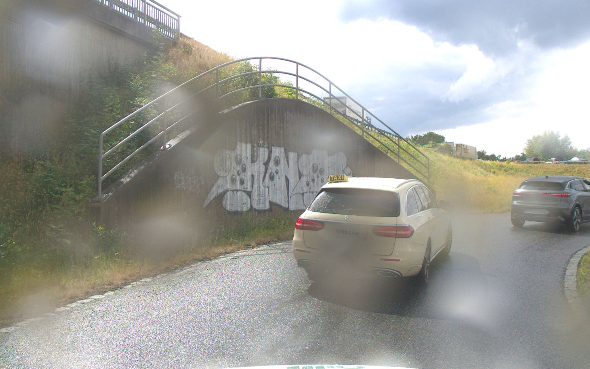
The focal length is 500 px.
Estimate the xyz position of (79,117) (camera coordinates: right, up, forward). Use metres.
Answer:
(-6.12, 1.70, 13.80)

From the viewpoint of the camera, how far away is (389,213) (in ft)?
20.6

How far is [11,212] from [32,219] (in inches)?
21.7

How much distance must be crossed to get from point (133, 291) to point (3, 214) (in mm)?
4741

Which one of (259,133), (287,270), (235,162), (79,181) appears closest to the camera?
(287,270)

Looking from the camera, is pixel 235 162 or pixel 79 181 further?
pixel 235 162

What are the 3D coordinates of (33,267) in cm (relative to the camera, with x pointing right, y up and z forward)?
(-437, -135, 815)

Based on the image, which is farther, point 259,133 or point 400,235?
point 259,133

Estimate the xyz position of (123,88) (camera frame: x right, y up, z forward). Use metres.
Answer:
(-5.55, 2.79, 15.65)

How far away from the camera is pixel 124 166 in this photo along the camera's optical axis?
11.1 metres

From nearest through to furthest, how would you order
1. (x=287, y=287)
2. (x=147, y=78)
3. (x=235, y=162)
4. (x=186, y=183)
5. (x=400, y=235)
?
(x=400, y=235) < (x=287, y=287) < (x=186, y=183) < (x=235, y=162) < (x=147, y=78)

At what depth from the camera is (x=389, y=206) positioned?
20.7 ft

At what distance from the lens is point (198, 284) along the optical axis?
6.93 metres

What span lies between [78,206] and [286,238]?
4.48 metres

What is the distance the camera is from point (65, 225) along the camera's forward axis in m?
9.43

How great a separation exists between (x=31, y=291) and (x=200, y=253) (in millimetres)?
3144

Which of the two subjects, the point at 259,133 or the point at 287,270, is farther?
the point at 259,133

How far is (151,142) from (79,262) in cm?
362

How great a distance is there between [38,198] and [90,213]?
1294 millimetres

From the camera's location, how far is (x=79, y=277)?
7.42 metres

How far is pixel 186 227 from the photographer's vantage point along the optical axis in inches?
454

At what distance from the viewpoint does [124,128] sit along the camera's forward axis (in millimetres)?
12110

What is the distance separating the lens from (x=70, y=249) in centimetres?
863
